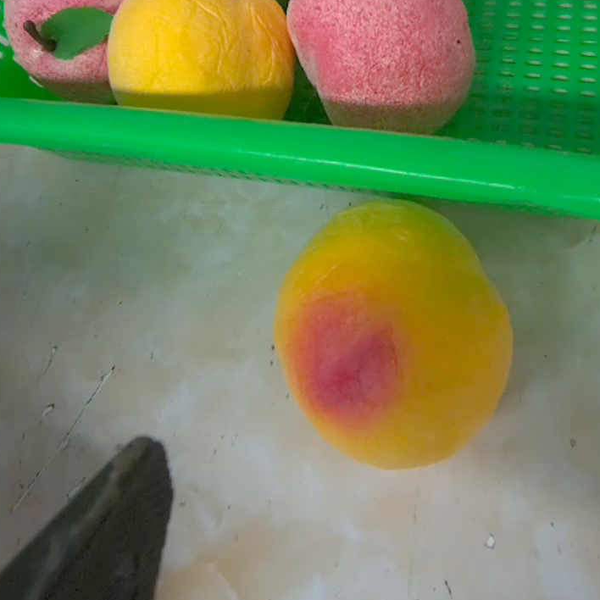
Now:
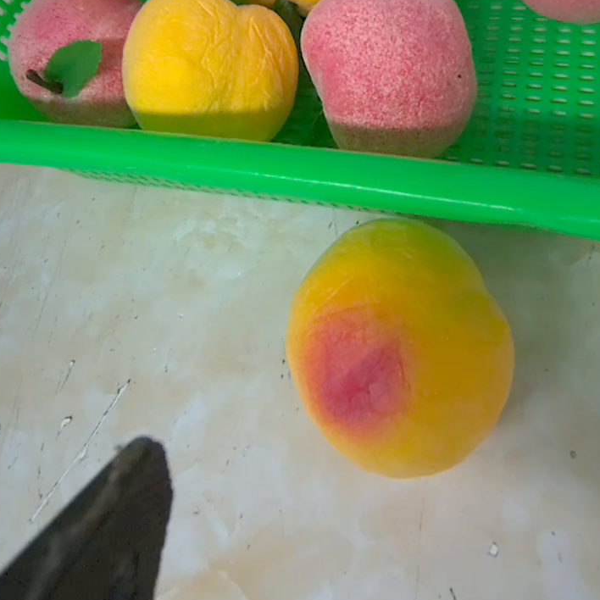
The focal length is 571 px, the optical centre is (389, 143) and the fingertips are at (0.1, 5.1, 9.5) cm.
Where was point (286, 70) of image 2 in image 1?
[275, 46]
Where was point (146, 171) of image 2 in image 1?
[130, 150]
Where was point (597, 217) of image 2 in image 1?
out of view
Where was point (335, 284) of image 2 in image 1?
[324, 268]
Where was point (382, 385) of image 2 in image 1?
[374, 373]
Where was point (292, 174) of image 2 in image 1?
[281, 151]
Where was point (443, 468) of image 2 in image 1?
[438, 458]
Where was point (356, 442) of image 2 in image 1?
[346, 432]
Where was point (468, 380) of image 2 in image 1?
[463, 368]
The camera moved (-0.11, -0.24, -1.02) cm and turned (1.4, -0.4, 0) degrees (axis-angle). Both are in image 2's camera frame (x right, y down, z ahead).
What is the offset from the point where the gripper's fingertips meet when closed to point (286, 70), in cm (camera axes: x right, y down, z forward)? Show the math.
In image 1: (275, 46)
Lens distortion: small, but non-square pixels can throw off triangulation
Depth ~ 26.0 cm
Right of the camera ~ -4.7 cm
Down from the camera ~ -3.1 cm
From the fingertips = (right, down, depth) - fingertips = (-4.7, -3.1, 26.0) - (0.1, 5.1, 9.5) = (-4.8, -8.2, 16.5) cm
Would closing now pinch that exact spot? no
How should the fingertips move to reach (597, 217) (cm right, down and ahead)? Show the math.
In image 1: out of view, so can't triangulate
Depth ~ 14.7 cm
Right of the camera = (x - centre x) * depth / focal length = (597 - 389) * 14.7 / 571 = 5.4 cm
Down from the camera = (y - centre y) * depth / focal length = (217 - 143) * 14.7 / 571 = 1.9 cm
From the fingertips = (right, down, depth) - fingertips = (5.4, 1.9, 14.7) - (0.1, 5.1, 9.5) = (5.3, -3.2, 5.2) cm
Would closing now pinch that exact spot? no
